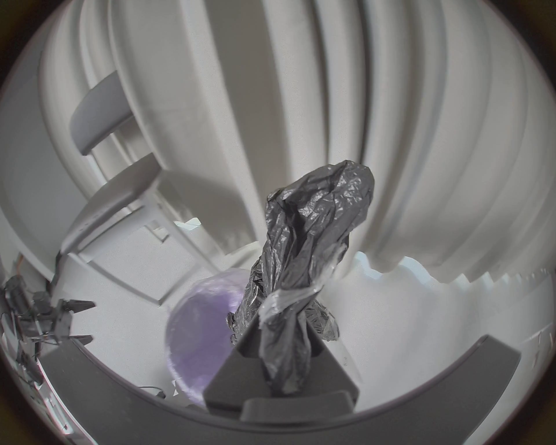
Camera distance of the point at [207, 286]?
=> That's 0.284 m.
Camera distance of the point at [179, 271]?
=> That's 0.588 m.
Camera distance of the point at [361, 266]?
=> That's 0.495 m.
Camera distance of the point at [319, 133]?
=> That's 0.181 m.
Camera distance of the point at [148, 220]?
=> That's 0.274 m.
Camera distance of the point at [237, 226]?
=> That's 0.525 m.
